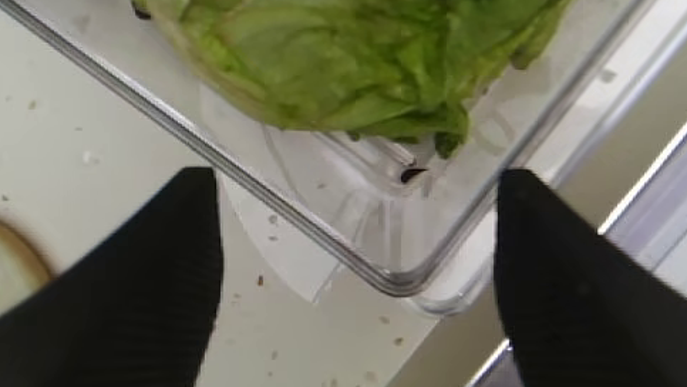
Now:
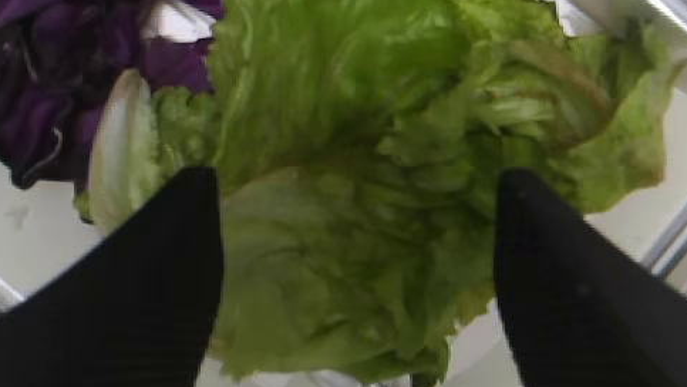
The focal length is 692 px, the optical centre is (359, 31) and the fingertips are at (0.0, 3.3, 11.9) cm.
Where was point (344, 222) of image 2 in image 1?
[369, 9]
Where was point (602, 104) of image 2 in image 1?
out of view
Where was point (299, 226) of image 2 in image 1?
[329, 10]
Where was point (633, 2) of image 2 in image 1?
out of view
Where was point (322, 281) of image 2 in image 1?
[351, 57]
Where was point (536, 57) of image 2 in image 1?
out of view
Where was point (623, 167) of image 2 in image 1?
out of view
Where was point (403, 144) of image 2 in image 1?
out of view
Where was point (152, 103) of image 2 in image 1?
out of view
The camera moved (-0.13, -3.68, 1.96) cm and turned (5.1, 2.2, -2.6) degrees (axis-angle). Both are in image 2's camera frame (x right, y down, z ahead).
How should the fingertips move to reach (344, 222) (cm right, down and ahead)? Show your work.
Match in image 1: (369, 9)
Lens distortion: small
With the camera's turn undone = (369, 9) rotated by (-5.1, -2.2, 2.6) degrees = (342, 71)
Disparity in y = 71 − 222 = -151 px
Pixels from centre = 71 − 31 = 40 px
Depth = (focal length × move down − pixels from centre × move ahead) / disparity = (692 × (-3.68) − 40 × 1.96) / (-151) = (-2546.56 − 78.4) / (-151) = -2624.96 / (-151) = 17.4 cm
Right of the camera = (x − centre x) × depth / focal length = (344 − 359) × 17.4 / 692 = -0.4 cm
Down from the camera = (y − centre y) × depth / focal length = (222 − 31) × 17.4 / 692 = 4.8 cm
Offset = (right, down, depth) − fingertips = (-0.4, 4.8, 17.4) − (0.0, 3.3, 11.9) = (-0.4, 1.5, 5.5) cm
Would the fingertips close on that exact spot? no
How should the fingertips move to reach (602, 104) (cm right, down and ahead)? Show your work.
Match in image 1: out of view, so can't triangulate
Depth ≈ 15.5 cm
Right of the camera = (x − centre x) × depth / focal length = (602 − 359) × 15.5 / 692 = 5.4 cm
Down from the camera = (y − centre y) × depth / focal length = (104 − 31) × 15.5 / 692 = 1.6 cm
Offset = (right, down, depth) − fingertips = (5.4, 1.6, 15.5) − (0.0, 3.3, 11.9) = (5.4, -1.7, 3.6) cm
Would the fingertips close on that exact spot? no
